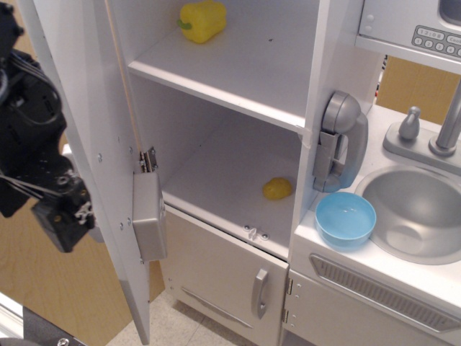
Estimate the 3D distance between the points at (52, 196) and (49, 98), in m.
0.05
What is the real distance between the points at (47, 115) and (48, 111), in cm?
0.2
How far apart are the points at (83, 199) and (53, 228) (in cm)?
2.2
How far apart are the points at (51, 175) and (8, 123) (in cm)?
3.2
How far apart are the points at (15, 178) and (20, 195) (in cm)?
7.4
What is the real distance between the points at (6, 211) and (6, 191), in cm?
1.5
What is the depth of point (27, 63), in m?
0.22
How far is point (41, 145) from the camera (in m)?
0.24
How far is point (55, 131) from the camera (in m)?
0.24
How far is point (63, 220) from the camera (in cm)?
24.0
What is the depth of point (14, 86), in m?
0.21
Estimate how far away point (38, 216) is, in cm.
23.5
